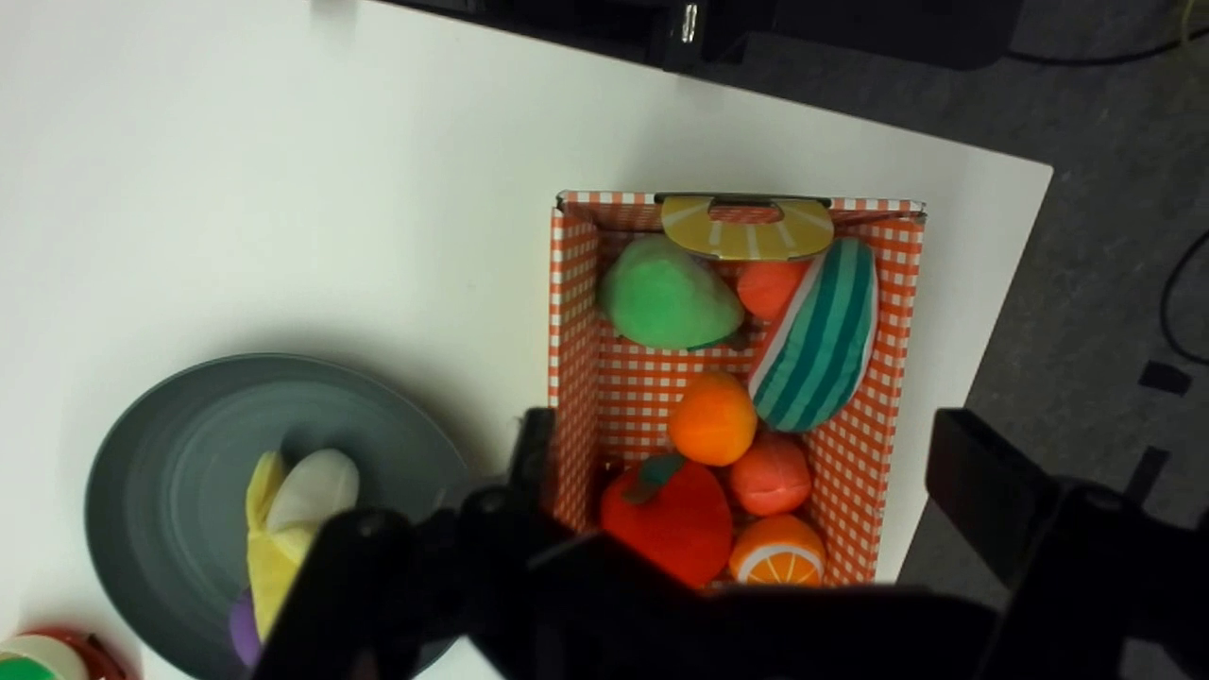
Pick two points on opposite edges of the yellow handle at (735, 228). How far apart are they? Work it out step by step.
Physical span ≈ 7.8 cm
Opposite edges: (663, 226), (833, 231)
Span in the image = √((833 - 663)² + (231 - 226)²) = 170 px
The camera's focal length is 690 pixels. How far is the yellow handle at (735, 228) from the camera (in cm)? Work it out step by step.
Distance from the camera = focal length × physical span / span in the image = 690 × 7.8 / 170 = 31.7 cm
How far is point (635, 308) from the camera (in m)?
0.382
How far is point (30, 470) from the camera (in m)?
0.466
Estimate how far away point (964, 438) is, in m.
0.143
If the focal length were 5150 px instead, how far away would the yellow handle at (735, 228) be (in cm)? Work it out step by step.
Distance from the camera = focal length × physical span / span in the image = 5150 × 7.8 / 170 = 236.3 cm
